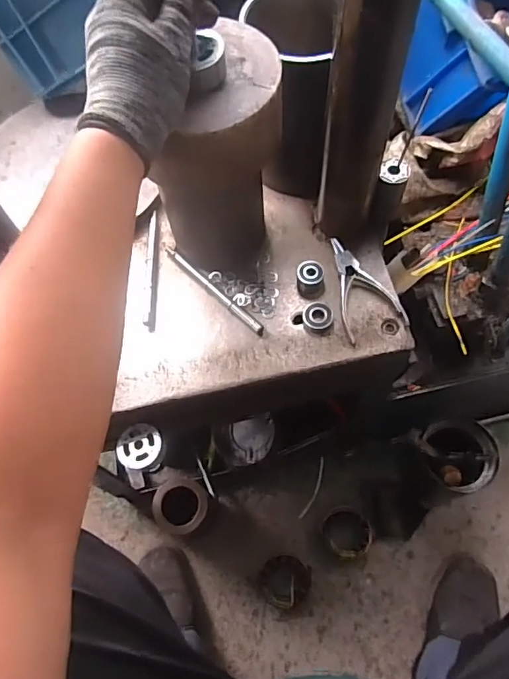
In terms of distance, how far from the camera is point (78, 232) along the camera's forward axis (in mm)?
303

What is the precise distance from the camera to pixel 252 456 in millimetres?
897

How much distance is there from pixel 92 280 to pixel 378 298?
0.36 metres

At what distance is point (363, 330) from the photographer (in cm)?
55.7

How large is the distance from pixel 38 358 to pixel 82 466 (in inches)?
2.73

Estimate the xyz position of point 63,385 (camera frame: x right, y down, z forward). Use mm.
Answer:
(-104, 26, 268)

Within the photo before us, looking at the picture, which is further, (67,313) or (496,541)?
(496,541)

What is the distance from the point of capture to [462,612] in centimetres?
73.9

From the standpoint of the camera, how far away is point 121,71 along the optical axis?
0.34 m

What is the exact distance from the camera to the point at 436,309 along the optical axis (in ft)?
2.18

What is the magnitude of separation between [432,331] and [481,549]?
43.8 centimetres

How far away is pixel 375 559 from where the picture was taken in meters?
0.84

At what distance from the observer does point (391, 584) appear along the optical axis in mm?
826

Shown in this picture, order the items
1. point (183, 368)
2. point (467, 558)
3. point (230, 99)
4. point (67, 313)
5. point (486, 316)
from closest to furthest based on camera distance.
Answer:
point (67, 313) → point (230, 99) → point (183, 368) → point (486, 316) → point (467, 558)

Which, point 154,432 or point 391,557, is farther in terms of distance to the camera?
point 391,557

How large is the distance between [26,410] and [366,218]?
1.540 feet

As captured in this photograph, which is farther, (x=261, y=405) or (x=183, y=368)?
(x=261, y=405)

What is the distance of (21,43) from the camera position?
64.9 cm

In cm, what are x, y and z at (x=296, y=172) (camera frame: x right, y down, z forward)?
(5.3, -20.6, 62.4)

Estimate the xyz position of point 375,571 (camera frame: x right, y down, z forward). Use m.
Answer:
(0.210, 0.406, 0.835)

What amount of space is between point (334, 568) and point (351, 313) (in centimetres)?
50.5

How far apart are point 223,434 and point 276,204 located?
44.8 centimetres

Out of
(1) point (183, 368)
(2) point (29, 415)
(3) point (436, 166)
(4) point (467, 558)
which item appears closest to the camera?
(2) point (29, 415)
